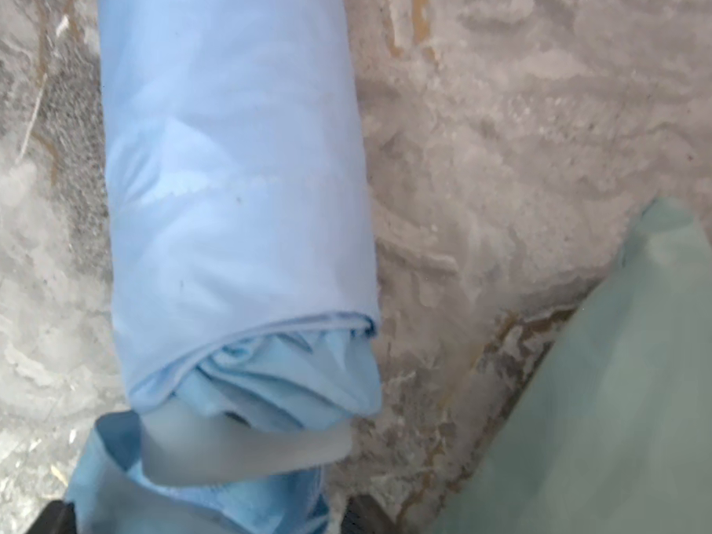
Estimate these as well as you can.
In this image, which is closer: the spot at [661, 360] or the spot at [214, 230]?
the spot at [214, 230]

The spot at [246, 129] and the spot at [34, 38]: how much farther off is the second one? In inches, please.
1.8 in

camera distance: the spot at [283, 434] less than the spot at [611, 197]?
yes

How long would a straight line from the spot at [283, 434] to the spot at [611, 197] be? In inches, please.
4.6 in

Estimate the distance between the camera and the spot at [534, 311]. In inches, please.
6.4 in

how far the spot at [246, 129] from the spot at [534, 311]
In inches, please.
3.8 in

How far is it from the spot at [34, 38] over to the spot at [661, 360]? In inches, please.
7.5 in

